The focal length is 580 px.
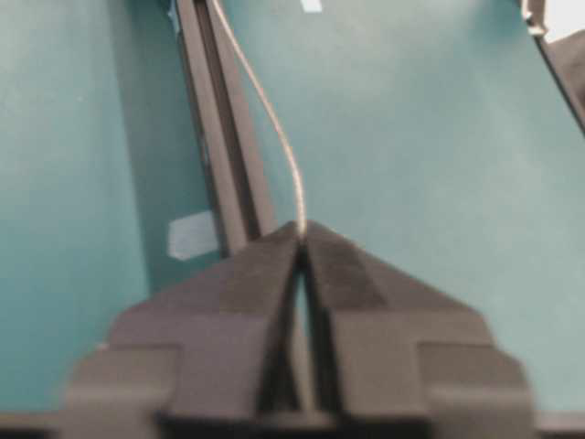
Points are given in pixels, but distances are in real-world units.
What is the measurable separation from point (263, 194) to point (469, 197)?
0.376 ft

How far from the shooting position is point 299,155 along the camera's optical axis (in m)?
0.271

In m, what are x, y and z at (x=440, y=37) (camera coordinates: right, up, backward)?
(0.089, 0.100, -0.327)

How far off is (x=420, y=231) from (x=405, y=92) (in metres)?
0.080

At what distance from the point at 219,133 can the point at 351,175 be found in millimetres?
74

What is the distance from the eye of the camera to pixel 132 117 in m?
0.262

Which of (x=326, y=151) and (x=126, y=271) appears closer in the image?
(x=126, y=271)

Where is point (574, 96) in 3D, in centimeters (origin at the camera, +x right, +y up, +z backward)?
(16.3, 6.6, -32.3)

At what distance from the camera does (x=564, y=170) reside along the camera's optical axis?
30.0 cm

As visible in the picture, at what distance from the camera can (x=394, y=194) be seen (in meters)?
0.272

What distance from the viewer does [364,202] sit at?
267 mm

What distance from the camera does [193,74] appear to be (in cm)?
23.3

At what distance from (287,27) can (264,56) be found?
25 mm

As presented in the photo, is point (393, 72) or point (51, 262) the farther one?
point (393, 72)

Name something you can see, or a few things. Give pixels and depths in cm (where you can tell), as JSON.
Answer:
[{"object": "black rail", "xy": [224, 138], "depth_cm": 22.7}, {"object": "teal table", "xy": [430, 165], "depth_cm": 28.4}, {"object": "pale tape square", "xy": [195, 235], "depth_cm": 24.1}, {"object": "wire", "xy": [273, 118]}]

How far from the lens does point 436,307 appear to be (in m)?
0.068

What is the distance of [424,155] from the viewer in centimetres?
28.6

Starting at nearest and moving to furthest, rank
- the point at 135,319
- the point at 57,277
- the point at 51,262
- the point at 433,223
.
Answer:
the point at 135,319 → the point at 57,277 → the point at 51,262 → the point at 433,223
